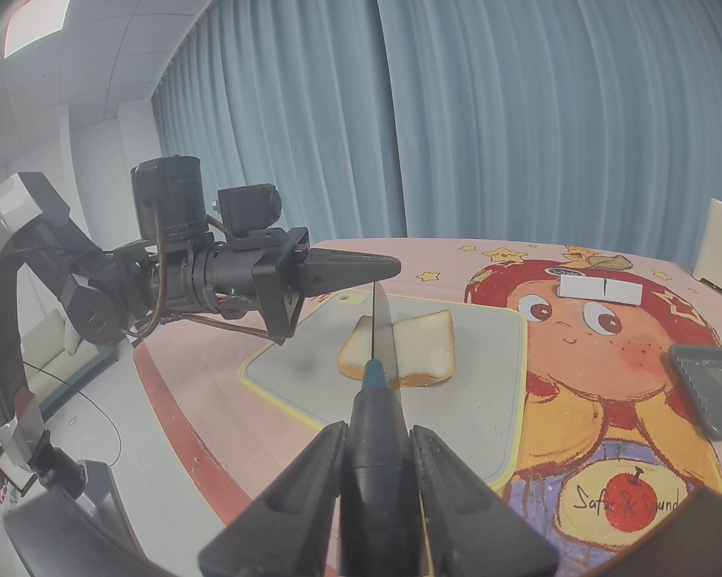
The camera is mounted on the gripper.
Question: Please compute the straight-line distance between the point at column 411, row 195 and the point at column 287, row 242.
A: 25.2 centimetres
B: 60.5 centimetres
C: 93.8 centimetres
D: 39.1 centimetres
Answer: C: 93.8 centimetres

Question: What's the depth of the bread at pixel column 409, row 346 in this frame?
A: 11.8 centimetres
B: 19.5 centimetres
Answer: B: 19.5 centimetres

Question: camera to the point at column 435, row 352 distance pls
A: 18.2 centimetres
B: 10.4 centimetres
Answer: A: 18.2 centimetres

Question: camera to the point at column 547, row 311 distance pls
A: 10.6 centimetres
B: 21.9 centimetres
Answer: B: 21.9 centimetres

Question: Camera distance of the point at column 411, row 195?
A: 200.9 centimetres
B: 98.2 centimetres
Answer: B: 98.2 centimetres

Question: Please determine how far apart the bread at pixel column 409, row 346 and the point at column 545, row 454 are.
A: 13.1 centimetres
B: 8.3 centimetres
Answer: A: 13.1 centimetres

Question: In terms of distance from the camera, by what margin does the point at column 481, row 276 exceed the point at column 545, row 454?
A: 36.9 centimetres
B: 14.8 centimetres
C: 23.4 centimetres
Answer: C: 23.4 centimetres

